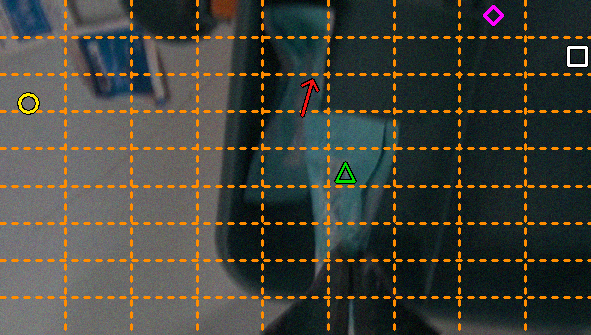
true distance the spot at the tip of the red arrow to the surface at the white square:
10.0 cm
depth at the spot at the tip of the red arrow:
18.2 cm
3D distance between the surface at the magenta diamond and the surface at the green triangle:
9.2 cm
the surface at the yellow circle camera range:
30.3 cm
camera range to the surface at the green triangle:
12.6 cm
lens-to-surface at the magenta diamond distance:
17.2 cm
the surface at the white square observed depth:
17.6 cm
